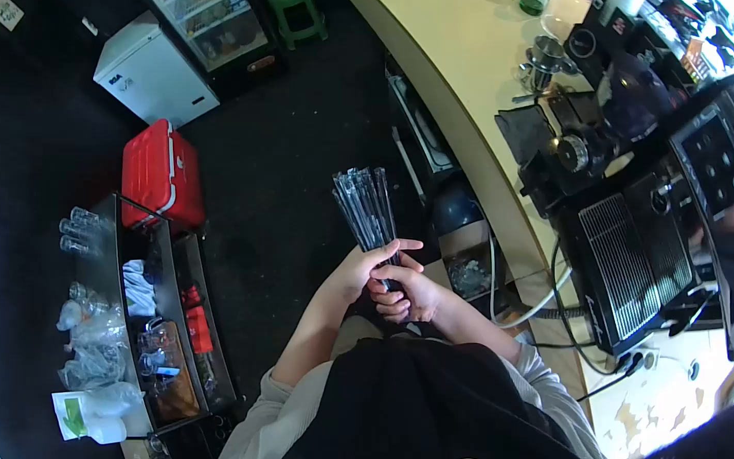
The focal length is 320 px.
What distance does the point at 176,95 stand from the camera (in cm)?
167.7

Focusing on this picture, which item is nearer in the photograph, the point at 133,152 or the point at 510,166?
the point at 510,166

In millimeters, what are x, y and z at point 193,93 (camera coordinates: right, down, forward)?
(-1152, -938, 1765)

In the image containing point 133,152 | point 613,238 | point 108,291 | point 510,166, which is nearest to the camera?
point 613,238

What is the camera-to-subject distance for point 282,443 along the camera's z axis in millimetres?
221

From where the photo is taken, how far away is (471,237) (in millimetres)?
1174

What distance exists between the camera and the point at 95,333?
762 mm

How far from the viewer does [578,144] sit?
15.70 inches

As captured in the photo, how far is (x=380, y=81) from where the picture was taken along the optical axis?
1.777m

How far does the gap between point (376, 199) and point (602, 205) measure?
431 mm

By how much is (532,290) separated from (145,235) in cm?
166.5

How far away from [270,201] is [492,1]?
57.33 inches

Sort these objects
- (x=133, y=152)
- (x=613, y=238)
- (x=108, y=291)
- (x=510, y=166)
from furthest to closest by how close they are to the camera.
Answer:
(x=133, y=152), (x=108, y=291), (x=510, y=166), (x=613, y=238)

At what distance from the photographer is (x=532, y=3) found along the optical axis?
701 millimetres

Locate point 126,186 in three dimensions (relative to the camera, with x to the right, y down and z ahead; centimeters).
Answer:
(-135.1, -26.0, 140.2)

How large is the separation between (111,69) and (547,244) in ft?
7.204

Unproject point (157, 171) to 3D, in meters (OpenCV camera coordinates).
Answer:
(-1.113, -0.323, 1.402)

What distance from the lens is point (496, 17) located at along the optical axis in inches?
28.51

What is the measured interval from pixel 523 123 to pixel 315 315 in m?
0.577

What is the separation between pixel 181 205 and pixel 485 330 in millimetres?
1593

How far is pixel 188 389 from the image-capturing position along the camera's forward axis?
110.4cm

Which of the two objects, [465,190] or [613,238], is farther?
[465,190]

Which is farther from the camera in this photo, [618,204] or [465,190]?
[465,190]
